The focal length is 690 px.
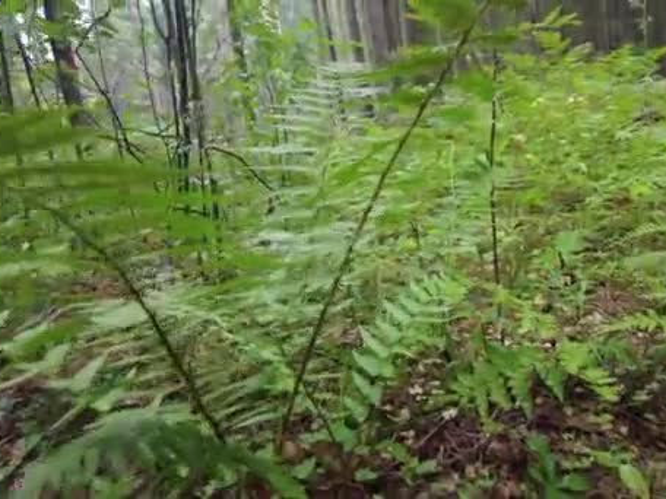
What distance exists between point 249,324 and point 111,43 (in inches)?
120

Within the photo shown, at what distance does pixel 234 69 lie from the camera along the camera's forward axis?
3385 mm

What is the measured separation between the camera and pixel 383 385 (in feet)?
4.94

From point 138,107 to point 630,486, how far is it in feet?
8.83

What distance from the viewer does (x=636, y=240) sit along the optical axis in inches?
80.9

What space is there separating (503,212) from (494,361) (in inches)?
30.9

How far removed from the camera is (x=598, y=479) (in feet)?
4.44

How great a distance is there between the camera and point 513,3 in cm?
108

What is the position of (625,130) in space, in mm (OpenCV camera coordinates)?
(1012, -412, 2337)

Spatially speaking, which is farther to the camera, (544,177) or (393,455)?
(544,177)

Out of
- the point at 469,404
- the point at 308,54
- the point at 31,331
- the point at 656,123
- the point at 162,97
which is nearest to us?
the point at 31,331

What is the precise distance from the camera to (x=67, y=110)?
110 centimetres

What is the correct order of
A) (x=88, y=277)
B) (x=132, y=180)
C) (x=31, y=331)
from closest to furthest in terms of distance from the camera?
1. (x=132, y=180)
2. (x=31, y=331)
3. (x=88, y=277)

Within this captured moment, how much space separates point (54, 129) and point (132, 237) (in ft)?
0.80

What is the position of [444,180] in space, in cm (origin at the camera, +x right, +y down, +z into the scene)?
(29, -18, 180)

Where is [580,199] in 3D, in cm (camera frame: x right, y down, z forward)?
(84, -17, 231)

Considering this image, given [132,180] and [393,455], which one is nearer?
[132,180]

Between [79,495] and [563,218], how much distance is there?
1505mm

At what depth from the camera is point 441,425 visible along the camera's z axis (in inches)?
61.3

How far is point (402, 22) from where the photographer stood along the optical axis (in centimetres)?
567

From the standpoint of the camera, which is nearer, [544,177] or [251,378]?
[251,378]

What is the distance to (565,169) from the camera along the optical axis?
2039 mm

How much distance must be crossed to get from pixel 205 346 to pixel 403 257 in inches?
23.4
